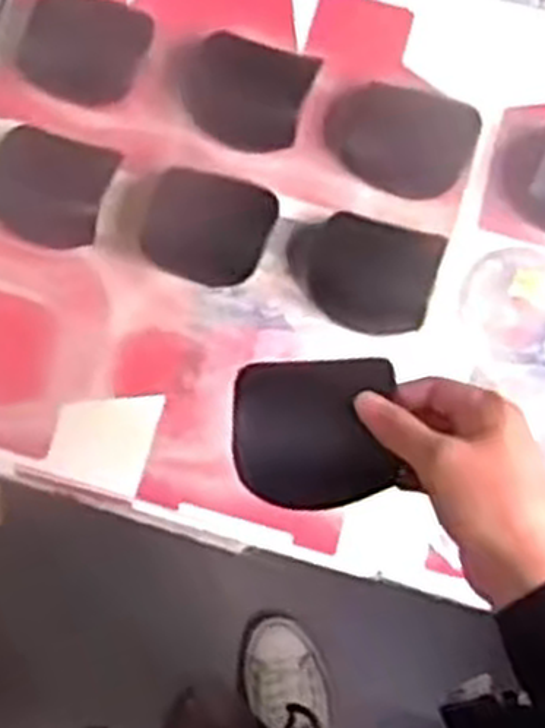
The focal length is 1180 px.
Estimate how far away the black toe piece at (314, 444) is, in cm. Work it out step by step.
Opposite edges: (233, 462), (404, 462)
True size ≈ 9.5 cm
Size in the image = 404 − 233 = 171 px
Distance from the camera = focal length × true size ÷ size in the image = 1180 × 9.5 ÷ 171 = 65.6 cm
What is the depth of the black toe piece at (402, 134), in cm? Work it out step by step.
Opposite edges: (326, 113), (469, 161)
True size ≈ 11.2 cm
Size in the image = √((469 − 326)² + (161 − 113)²) = 151 px
Distance from the camera = focal length × true size ÷ size in the image = 1180 × 11.2 ÷ 151 = 87.5 cm
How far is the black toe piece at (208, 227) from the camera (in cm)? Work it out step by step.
Opposite edges: (146, 206), (265, 246)
True size ≈ 9.4 cm
Size in the image = √((265 − 146)² + (246 − 206)²) = 126 px
Distance from the camera = focal length × true size ÷ size in the image = 1180 × 9.4 ÷ 126 = 88.0 cm
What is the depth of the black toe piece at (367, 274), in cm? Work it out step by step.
Opposite edges: (306, 257), (433, 288)
True size ≈ 9.5 cm
Size in the image = √((433 − 306)² + (288 − 257)²) = 131 px
Distance from the camera = focal length × true size ÷ size in the image = 1180 × 9.5 ÷ 131 = 85.6 cm
